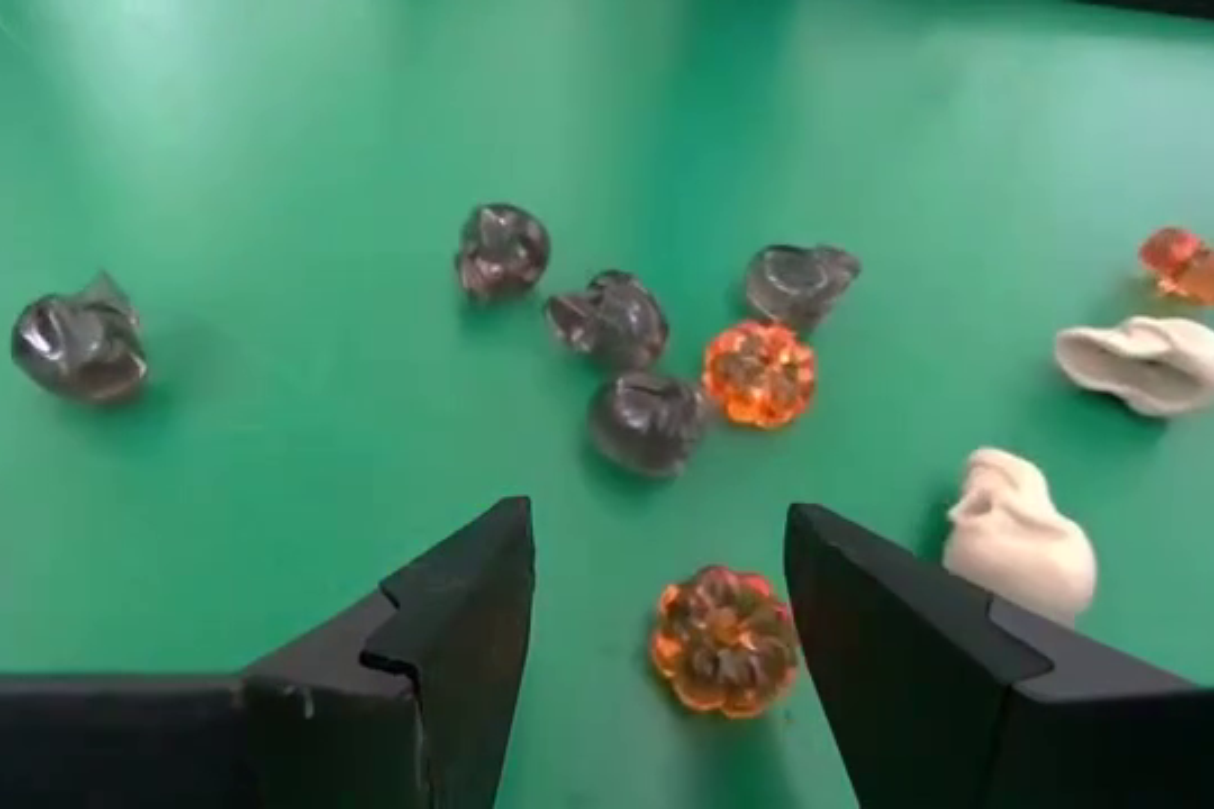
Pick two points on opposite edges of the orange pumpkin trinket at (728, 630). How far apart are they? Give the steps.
Physical span: about 2.2 cm
Edges: (712, 712), (740, 571)
Span in pixels = sqrt((740 - 712)^2 + (712 - 571)^2) = 144 px
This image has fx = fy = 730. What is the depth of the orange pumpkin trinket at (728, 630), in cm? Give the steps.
Distance from the camera = focal length * physical span / span in pixels = 730 * 2.2 / 144 = 11.2 cm
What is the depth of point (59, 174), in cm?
17.8
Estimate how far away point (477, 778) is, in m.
0.076
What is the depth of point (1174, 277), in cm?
18.5
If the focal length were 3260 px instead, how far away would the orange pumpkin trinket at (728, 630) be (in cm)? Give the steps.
Distance from the camera = focal length * physical span / span in pixels = 3260 * 2.2 / 144 = 49.8 cm
